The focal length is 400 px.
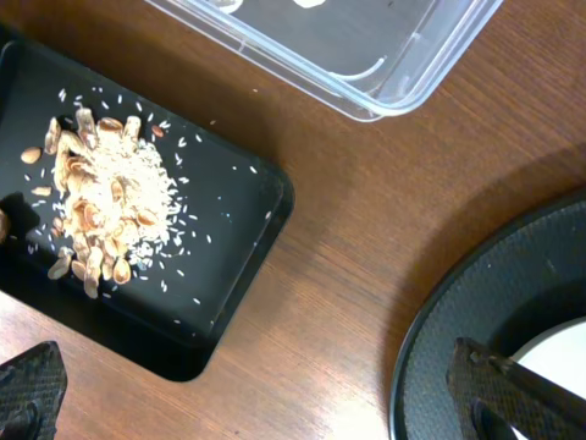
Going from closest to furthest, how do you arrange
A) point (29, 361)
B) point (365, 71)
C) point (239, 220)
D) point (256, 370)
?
point (29, 361), point (365, 71), point (239, 220), point (256, 370)

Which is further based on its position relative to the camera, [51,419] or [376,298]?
[376,298]

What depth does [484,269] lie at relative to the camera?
0.313 metres

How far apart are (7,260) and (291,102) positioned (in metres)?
0.271

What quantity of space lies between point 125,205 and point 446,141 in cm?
25.0

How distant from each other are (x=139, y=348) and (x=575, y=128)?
1.204 feet

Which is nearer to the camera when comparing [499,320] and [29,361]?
[29,361]

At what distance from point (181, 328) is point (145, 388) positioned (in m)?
0.072

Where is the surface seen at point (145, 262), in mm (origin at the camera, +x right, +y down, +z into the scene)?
(-123, 35, 321)

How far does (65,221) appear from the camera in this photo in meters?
0.312

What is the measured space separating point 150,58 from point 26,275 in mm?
207

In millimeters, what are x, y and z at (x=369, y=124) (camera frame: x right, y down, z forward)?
(56, -71, 299)

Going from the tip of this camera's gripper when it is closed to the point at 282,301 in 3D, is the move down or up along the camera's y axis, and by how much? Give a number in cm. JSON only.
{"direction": "down", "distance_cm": 3.3}

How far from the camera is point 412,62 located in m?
0.286

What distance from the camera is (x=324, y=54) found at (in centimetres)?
28.6

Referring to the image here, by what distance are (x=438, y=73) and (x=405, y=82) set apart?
23mm

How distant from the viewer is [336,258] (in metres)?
0.319

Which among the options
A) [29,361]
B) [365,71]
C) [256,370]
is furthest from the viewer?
[256,370]

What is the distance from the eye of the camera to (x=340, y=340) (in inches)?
13.12

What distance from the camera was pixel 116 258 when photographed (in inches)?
12.48

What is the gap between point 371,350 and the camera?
1.096ft

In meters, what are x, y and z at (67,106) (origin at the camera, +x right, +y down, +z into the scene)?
(-0.176, -0.088, 0.295)

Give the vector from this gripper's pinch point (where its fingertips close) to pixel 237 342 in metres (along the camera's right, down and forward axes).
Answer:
(-0.039, 0.071, 0.242)

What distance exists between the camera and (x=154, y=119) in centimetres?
29.6

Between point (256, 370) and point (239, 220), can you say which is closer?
point (239, 220)

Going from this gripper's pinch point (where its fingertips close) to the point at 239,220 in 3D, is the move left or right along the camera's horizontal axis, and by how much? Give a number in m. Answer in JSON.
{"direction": "left", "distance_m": 0.034}

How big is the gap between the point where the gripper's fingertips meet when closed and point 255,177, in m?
0.222
